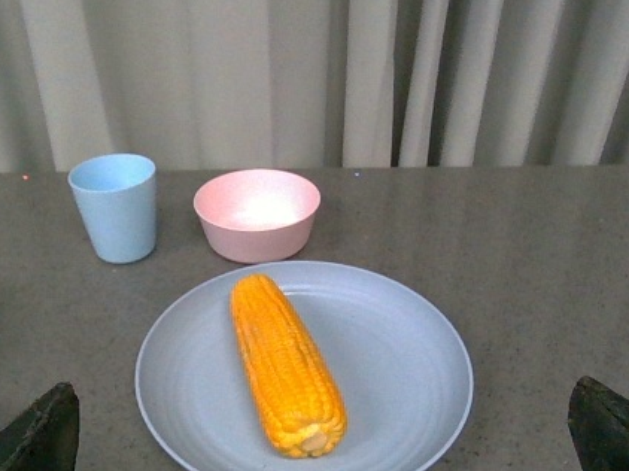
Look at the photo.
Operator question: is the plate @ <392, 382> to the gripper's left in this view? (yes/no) No.
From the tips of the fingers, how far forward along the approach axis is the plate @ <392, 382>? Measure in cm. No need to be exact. 24 cm.
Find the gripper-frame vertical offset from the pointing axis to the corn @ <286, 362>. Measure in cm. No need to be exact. Down: 17 cm.
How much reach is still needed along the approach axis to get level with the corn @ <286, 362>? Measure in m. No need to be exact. 0.22 m.
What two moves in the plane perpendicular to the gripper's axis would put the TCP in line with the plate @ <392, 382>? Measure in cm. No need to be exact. Right: 7 cm, then down: 21 cm.
